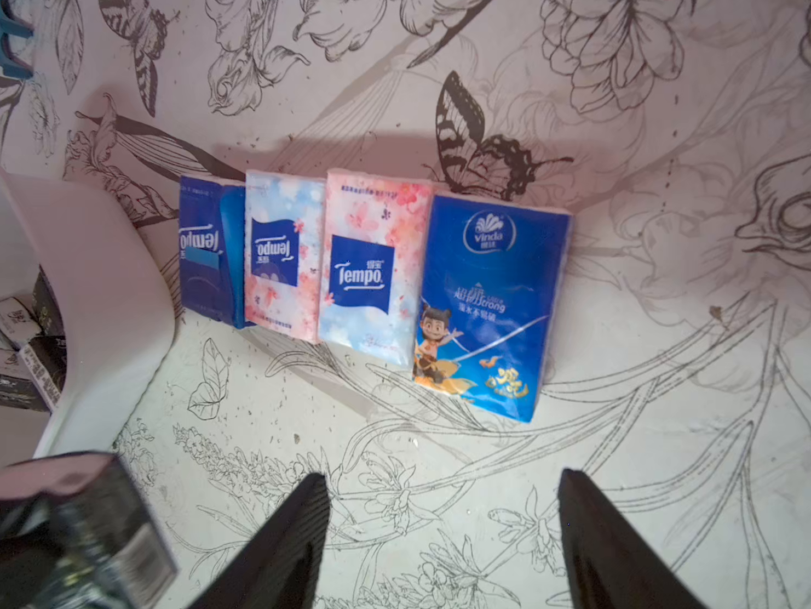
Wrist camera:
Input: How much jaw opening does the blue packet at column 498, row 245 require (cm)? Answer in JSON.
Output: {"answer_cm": 5.1}
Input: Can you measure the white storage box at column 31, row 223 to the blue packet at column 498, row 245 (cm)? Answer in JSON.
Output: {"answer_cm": 27.6}
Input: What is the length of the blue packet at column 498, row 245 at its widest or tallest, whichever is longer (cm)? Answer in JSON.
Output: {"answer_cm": 7.2}
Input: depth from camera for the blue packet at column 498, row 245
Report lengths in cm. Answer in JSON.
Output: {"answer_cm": 13.4}
